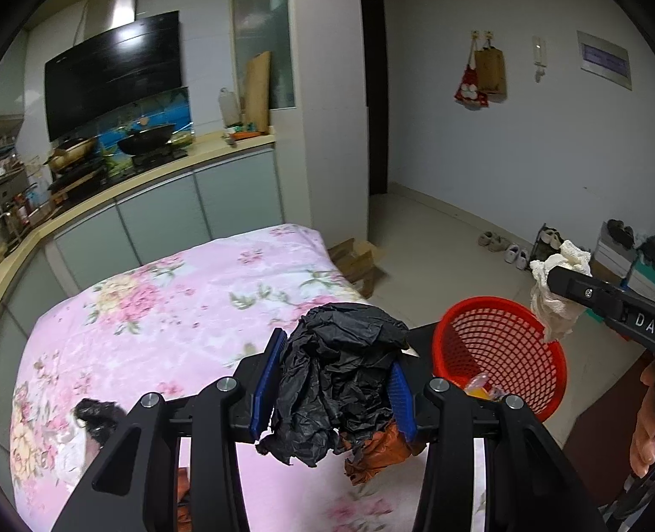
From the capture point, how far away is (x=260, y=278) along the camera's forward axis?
1.227ft

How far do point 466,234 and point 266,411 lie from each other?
2014mm

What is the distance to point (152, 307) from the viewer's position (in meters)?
0.33

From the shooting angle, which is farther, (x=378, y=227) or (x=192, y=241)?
(x=378, y=227)

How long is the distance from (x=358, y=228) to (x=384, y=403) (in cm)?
120.8

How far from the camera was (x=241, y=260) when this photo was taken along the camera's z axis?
16.45 inches

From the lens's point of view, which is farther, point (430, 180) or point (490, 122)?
point (430, 180)

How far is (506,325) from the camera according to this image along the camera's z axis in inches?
13.07

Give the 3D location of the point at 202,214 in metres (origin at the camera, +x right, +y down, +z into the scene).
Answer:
(-0.550, -0.229, 1.045)

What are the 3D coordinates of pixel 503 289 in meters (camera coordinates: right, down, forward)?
(1.008, 0.128, 1.260)

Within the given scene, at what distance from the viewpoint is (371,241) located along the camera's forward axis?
1723 millimetres

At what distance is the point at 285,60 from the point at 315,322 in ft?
3.51

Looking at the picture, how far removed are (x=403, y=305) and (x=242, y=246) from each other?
97.2cm

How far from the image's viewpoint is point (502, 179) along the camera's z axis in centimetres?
150.4

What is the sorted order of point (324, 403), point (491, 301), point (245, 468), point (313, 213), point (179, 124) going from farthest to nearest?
point (179, 124) → point (313, 213) → point (491, 301) → point (245, 468) → point (324, 403)

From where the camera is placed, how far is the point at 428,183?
2.10 m

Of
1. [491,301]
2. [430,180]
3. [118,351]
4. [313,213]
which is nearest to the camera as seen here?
[118,351]

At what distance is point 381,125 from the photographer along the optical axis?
2.07m

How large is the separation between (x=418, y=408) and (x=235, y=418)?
0.173 ft

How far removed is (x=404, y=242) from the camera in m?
1.69

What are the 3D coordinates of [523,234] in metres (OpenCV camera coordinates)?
(1.432, -0.241, 1.523)

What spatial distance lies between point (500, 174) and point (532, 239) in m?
0.52

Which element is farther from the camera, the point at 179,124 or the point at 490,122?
the point at 490,122
